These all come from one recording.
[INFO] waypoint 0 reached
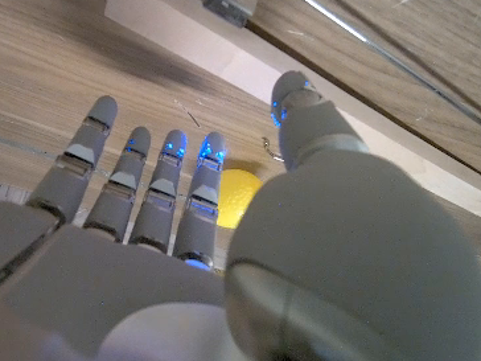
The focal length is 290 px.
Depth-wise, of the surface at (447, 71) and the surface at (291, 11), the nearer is the surface at (291, 11).
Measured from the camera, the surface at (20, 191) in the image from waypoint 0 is 53.1 centimeters away.
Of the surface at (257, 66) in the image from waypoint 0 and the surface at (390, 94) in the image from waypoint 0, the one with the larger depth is the surface at (390, 94) in the image from waypoint 0.
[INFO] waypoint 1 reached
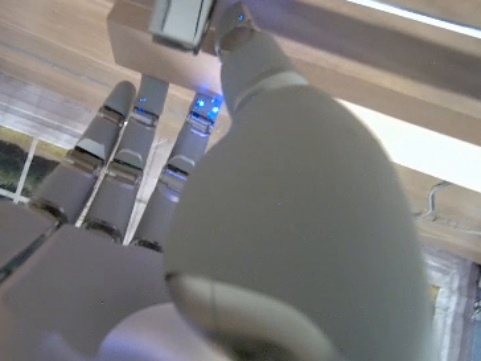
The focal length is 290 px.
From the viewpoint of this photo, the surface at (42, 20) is 22.0 centimeters away.
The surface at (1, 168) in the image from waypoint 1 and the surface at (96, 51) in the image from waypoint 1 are 47.8 centimeters apart.
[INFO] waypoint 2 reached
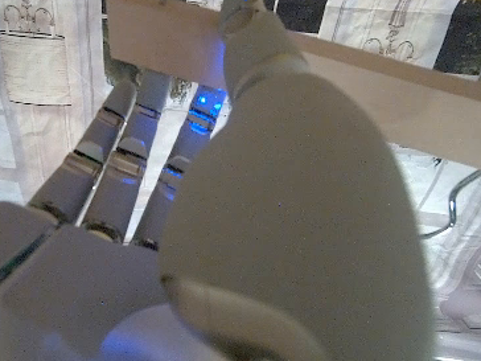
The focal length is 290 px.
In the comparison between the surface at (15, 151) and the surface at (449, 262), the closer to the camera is the surface at (15, 151).
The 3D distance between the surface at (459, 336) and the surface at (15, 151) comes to 111.8 centimeters.
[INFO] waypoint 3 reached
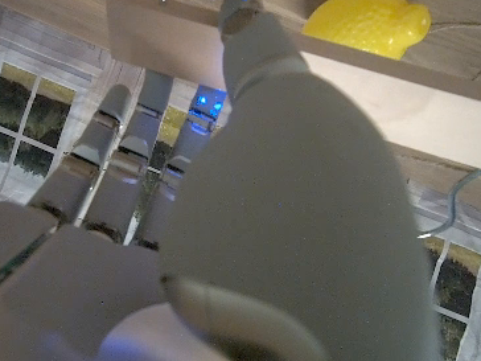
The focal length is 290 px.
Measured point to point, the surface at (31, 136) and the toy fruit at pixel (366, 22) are 61.0 centimeters apart.
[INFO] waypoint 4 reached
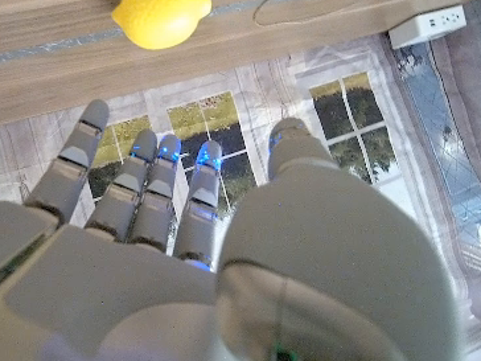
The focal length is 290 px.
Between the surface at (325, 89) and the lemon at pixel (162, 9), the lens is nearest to the lemon at pixel (162, 9).
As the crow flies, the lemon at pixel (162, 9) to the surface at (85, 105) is 37.5 centimeters.
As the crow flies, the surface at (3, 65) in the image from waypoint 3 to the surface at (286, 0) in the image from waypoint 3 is 59.3 centimeters.
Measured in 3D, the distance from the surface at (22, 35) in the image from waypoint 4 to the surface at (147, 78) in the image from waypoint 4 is 27.0 centimeters.
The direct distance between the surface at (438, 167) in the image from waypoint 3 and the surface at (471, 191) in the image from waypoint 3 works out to 11.3 centimeters.
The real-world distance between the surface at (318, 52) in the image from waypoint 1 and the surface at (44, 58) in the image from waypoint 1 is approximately 34.0 centimeters.
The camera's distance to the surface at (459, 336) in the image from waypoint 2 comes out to 88.2 centimeters.
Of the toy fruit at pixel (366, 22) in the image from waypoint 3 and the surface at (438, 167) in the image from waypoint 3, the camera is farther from the surface at (438, 167) in the image from waypoint 3.
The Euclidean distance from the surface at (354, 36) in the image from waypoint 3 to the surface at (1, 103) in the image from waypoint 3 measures 65.1 centimeters.
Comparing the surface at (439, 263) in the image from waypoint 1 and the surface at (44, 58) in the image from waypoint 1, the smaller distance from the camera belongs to the surface at (44, 58) in the image from waypoint 1.
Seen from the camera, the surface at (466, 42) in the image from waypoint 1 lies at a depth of 13.6 centimeters.
